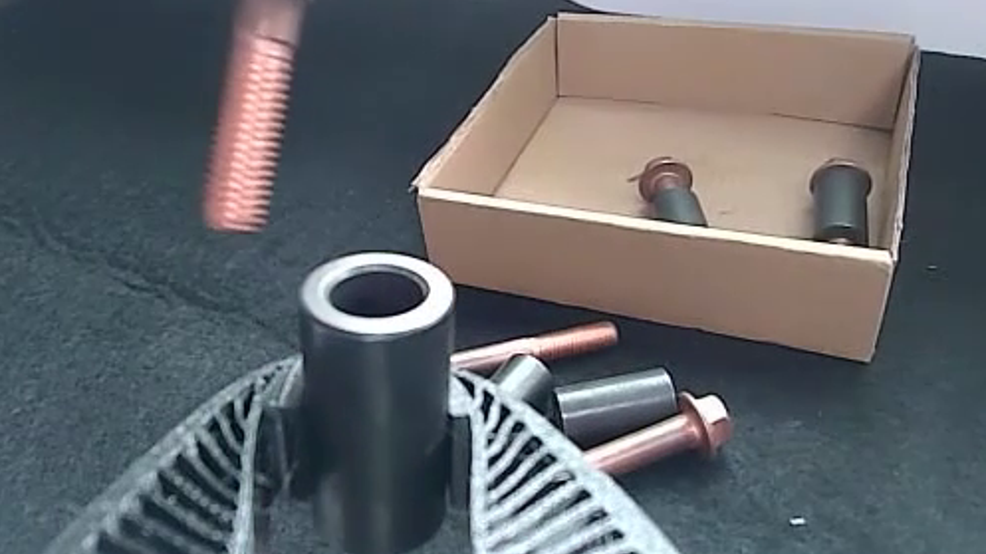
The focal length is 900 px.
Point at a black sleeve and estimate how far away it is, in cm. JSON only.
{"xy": [375, 360], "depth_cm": 11.2}
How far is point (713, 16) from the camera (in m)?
0.491
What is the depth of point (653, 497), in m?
0.264
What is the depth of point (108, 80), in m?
0.547
